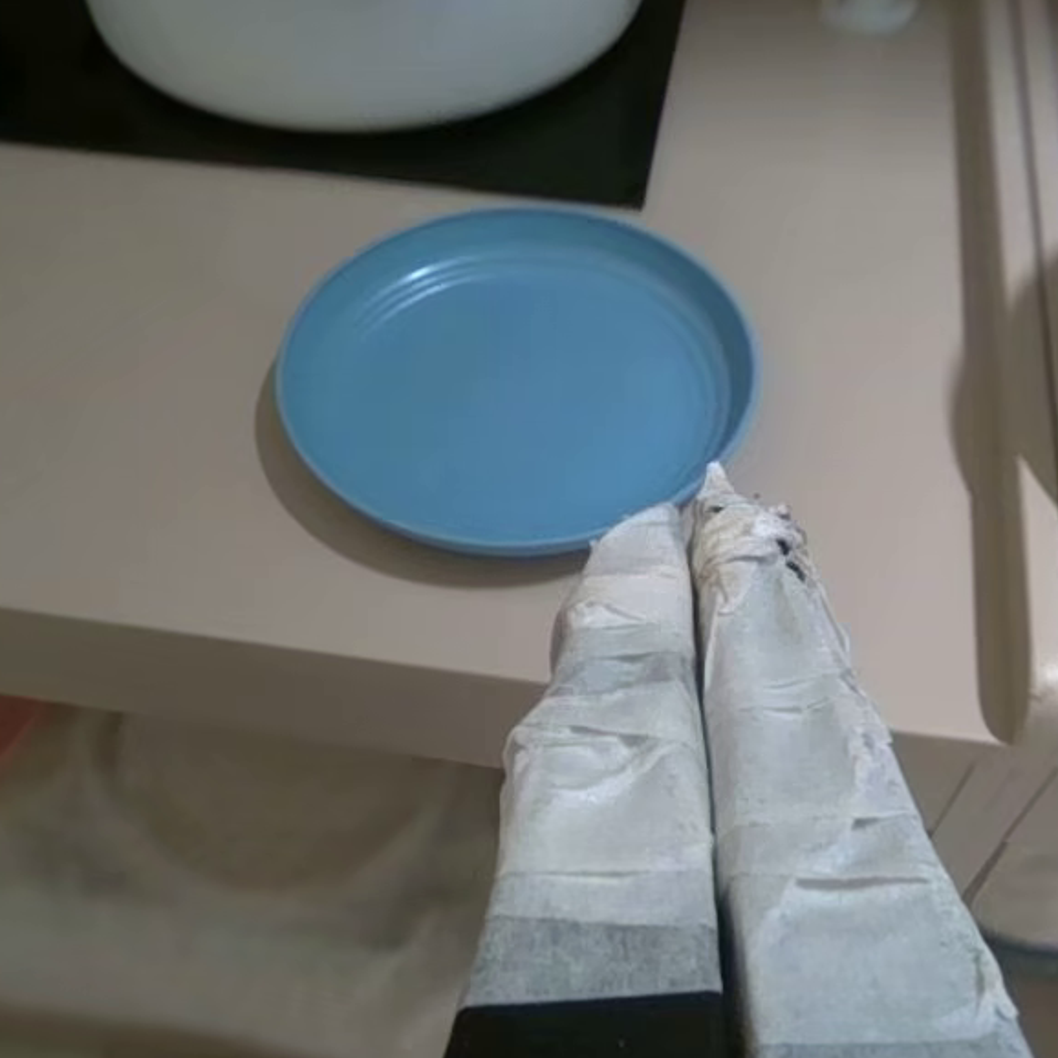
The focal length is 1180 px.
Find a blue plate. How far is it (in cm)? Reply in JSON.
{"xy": [518, 357], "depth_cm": 50.1}
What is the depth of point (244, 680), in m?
0.445
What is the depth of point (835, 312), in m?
0.521
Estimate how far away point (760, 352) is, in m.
0.471
